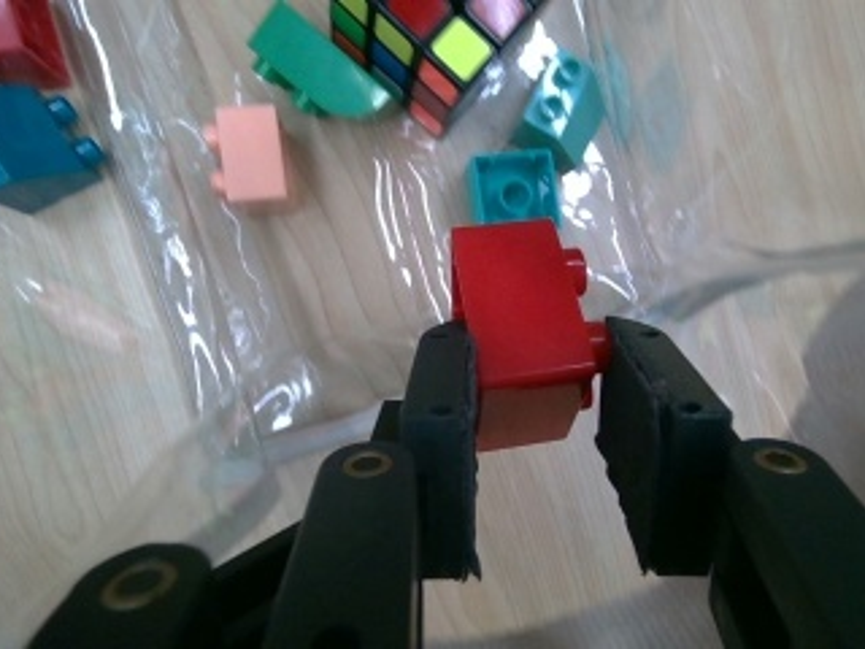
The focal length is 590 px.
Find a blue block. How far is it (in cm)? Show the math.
Location: (514, 182)
Opposite edges: (471, 187), (558, 187)
Span in pixels = 558 - 471 = 87 px
Physical span ≈ 3.4 cm
Depth = focal length × physical span / span in pixels = 590 × 3.4 / 87 = 23.1 cm
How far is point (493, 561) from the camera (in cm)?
25.1
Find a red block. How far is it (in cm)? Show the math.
Location: (517, 277)
Opposite edges: (511, 226), (551, 438)
Span in pixels = √((551 - 511)² + (438 - 226)²) = 216 px
Physical span ≈ 3.7 cm
Depth = focal length × physical span / span in pixels = 590 × 3.7 / 216 = 10.1 cm
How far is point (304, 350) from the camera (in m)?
0.231
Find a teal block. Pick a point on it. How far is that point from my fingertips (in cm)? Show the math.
Where the fingertips would meet: at (537, 359), depth ≈ 11.2 cm
Teal block: at (560, 120), depth ≈ 22.1 cm
Forward = object depth - fingertip depth = 22.1 - 11.2 = 10.9 cm
Right of the fingertips ≈ 1.7 cm
Down from the fingertips ≈ -8.3 cm
Straight-line distance = √(forward² + right² + down²) = √(10.9² + 1.7² + (-8.3)²) = 13.8 cm
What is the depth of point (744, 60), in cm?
27.1
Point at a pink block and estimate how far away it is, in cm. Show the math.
Location: (241, 136)
Opposite edges: (240, 107), (252, 201)
Span in pixels = √((252 - 240)² + (201 - 107)²) = 95 px
Physical span ≈ 3.1 cm
Depth = focal length × physical span / span in pixels = 590 × 3.1 / 95 = 19.3 cm
